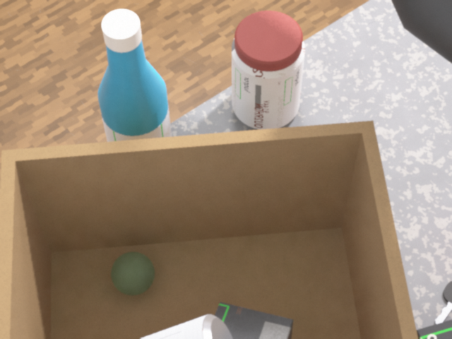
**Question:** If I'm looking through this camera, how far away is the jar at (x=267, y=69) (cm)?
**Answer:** 86.3 centimetres

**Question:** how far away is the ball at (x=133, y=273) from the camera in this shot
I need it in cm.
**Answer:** 82.8 centimetres

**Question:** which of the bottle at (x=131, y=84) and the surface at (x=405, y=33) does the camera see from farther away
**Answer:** the surface at (x=405, y=33)

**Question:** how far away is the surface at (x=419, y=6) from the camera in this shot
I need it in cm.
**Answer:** 71.1 centimetres

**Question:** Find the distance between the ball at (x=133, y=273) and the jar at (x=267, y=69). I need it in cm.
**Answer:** 22.5 centimetres

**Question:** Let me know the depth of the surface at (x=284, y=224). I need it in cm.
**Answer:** 87.4 centimetres

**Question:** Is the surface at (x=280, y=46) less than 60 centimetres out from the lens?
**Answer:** no

